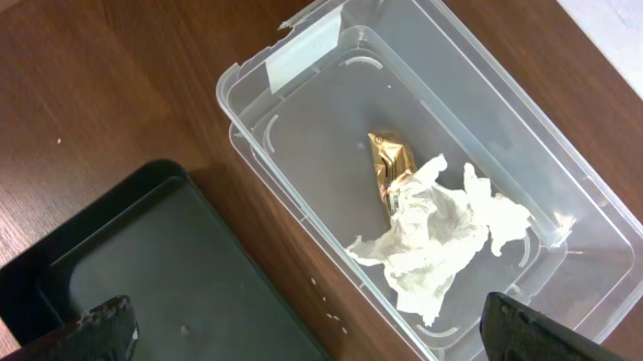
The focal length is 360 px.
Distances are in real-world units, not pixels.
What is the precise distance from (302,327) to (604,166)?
1.193 feet

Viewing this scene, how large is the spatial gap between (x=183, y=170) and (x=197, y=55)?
0.424 feet

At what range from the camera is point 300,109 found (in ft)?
1.200

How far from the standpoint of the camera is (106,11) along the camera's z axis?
0.366m

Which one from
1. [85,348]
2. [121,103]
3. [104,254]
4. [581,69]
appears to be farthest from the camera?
[581,69]

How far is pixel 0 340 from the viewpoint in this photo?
1.011 ft

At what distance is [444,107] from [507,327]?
32.0cm

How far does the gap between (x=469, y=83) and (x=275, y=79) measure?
0.172m

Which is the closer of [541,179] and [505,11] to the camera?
[541,179]

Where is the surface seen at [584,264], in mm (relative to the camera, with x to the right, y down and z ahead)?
(240, 77, 326)

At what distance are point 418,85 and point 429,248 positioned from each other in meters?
0.176

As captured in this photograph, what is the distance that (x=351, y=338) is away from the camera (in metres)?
0.338

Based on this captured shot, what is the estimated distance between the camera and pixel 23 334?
279 millimetres

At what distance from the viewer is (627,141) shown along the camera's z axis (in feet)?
1.305

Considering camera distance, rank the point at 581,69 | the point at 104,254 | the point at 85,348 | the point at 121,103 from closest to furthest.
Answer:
the point at 85,348, the point at 104,254, the point at 121,103, the point at 581,69

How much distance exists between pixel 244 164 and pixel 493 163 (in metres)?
0.253

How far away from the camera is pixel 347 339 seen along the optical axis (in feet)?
1.107

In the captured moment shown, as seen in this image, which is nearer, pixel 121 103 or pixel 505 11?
pixel 121 103

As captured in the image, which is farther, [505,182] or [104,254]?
[505,182]

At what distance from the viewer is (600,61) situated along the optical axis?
409 millimetres

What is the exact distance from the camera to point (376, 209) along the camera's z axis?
357mm

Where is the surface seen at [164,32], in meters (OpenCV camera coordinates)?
(-0.163, -0.154, 0.368)

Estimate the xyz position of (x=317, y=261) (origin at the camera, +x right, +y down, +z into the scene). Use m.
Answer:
(-0.004, 0.080, 0.345)
